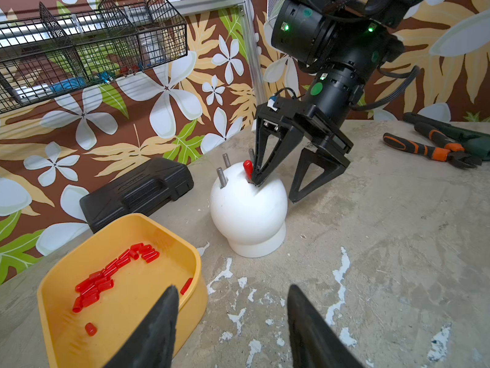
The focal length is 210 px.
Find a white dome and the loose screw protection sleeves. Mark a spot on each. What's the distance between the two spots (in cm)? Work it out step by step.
White dome: at (247, 216), depth ≈ 26.6 cm
Loose screw protection sleeves: at (101, 284), depth ≈ 33.5 cm
Difference across the image ≈ 26.0 cm
Depth difference = 33.5 - 26.6 = 6.9 cm
Total distance = √(difference across the image² + depth difference²) = √(26.0² + 6.9²) = 26.9 cm
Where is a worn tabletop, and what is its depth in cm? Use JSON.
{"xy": [387, 254], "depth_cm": 25.8}
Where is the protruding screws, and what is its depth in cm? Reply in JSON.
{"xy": [222, 178], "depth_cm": 28.2}
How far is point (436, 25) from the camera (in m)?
0.44
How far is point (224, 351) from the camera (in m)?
0.22
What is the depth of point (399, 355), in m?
0.18
